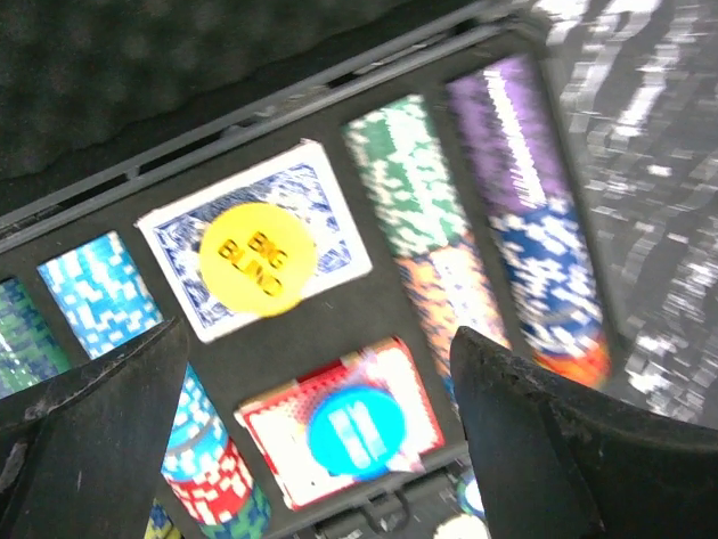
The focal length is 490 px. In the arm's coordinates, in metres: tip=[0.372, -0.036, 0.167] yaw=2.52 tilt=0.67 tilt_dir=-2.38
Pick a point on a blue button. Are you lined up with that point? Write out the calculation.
Blue button: pixel (351, 423)
Spot straight below the gripper: (293, 274)
Gap right in the image ≈ 0.026 m
Gap up in the image ≈ -0.075 m
Image right, in the arm's axes = (cos(yaw), sin(yaw)) = (cos(2.52), sin(2.52)) = (-0.813, 0.582)
Image up, in the arm's axes = (-sin(yaw), cos(yaw)) = (-0.582, -0.813)
Move = gap right * image right + gap up * image up = 0.026 * (-0.813, 0.582) + (-0.075) * (-0.582, -0.813) = (0.023, 0.076) m
New position = tip + move = (0.372, -0.036) + (0.023, 0.076) = (0.395, 0.040) m
Distance to move = sqrt(0.023^2 + 0.076^2) = 0.079 m
Lined up (within 0.02 m)? 0.079 >= 0.02, so no
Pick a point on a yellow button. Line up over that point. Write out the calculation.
Yellow button: pixel (256, 264)
Spot straight below the gripper: (293, 274)
Gap right in the image ≈ -0.017 m
Gap up in the image ≈ 0.004 m
Image right, in the arm's axes = (cos(yaw), sin(yaw)) = (cos(2.52), sin(2.52)) = (-0.813, 0.582)
Image up, in the arm's axes = (-sin(yaw), cos(yaw)) = (-0.582, -0.813)
Move = gap right * image right + gap up * image up = -0.017 * (-0.813, 0.582) + 0.004 * (-0.582, -0.813) = (0.011, -0.013) m
New position = tip + move = (0.372, -0.036) + (0.011, -0.013) = (0.383, -0.049) m
Distance to move = sqrt(0.011^2 + (-0.013)^2) = 0.017 m
Lined up before the move (within 0.02 m)? 0.017 < 0.02, so yes
